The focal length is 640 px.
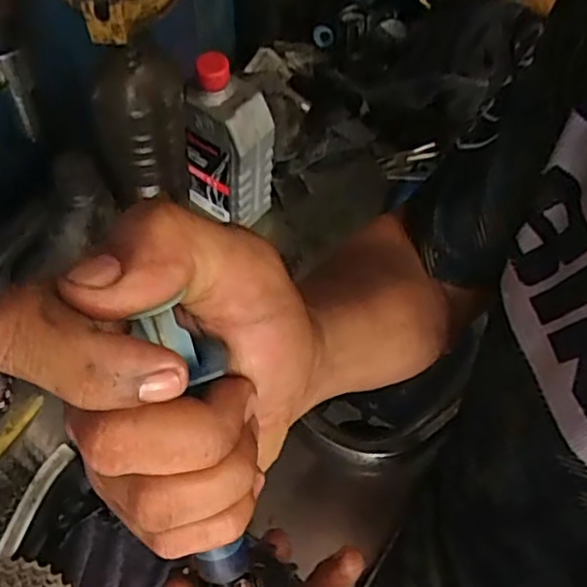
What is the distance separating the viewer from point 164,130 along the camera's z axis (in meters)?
0.53

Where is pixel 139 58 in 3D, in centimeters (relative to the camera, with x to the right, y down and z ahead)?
(-11.6, -16.8, 48.0)

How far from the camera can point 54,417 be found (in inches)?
22.76

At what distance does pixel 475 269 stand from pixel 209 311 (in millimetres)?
220

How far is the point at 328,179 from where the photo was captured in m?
0.76

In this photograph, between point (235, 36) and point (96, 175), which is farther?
point (235, 36)

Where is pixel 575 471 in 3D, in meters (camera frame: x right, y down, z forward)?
(0.123, 0.081, 0.298)

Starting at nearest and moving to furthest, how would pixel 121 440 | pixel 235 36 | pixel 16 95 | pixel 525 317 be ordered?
pixel 121 440, pixel 525 317, pixel 16 95, pixel 235 36

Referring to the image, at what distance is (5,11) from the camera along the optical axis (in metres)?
0.44

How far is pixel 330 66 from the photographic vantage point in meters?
0.80

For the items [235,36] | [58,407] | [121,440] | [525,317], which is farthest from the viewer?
[235,36]

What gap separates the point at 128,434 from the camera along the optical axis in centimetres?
16.2

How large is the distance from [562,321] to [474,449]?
10.6cm

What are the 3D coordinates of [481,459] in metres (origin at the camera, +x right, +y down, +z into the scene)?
(0.100, 0.093, 0.362)

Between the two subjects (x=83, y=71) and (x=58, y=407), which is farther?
(x=58, y=407)

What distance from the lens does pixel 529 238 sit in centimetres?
31.5

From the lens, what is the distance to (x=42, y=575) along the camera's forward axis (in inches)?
19.32

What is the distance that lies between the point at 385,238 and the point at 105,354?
273mm

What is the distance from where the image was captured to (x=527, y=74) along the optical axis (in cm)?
31.9

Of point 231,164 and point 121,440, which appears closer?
point 121,440

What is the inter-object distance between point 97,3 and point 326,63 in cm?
43.4

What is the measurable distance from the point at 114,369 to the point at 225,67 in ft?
1.60

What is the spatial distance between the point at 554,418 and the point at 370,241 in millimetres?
147
